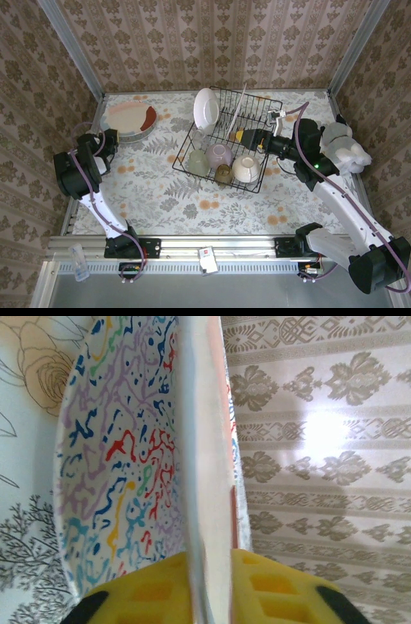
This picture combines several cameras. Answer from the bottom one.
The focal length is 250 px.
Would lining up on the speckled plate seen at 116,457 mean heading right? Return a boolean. false
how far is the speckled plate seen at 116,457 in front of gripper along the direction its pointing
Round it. ~0.05 m
